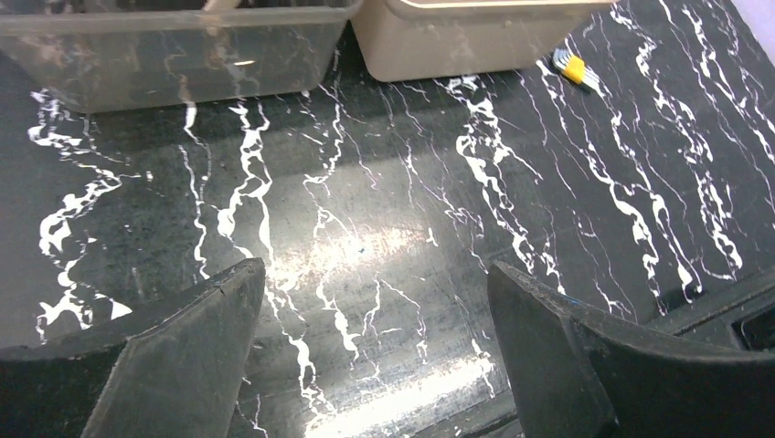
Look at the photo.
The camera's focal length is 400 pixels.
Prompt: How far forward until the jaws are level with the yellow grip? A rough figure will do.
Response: 319 mm.

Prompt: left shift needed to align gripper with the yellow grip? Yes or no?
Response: No.

